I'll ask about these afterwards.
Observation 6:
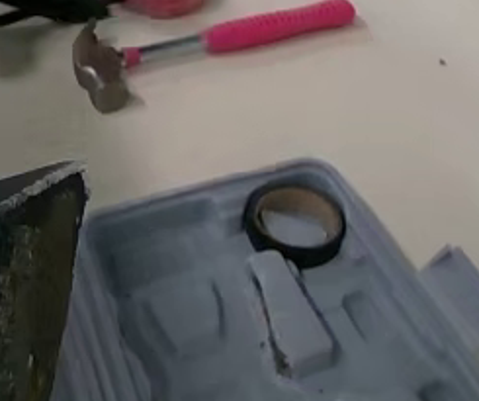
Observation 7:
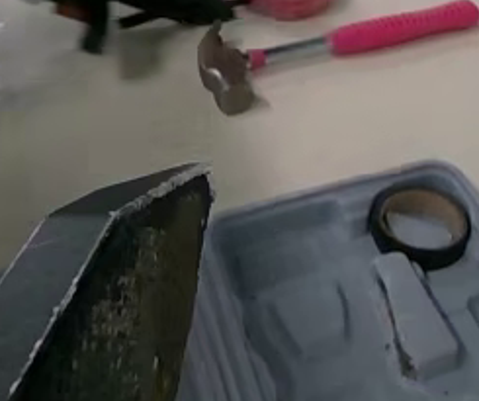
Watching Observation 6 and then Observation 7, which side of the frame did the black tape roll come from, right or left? Left.
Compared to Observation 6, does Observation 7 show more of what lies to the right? No.
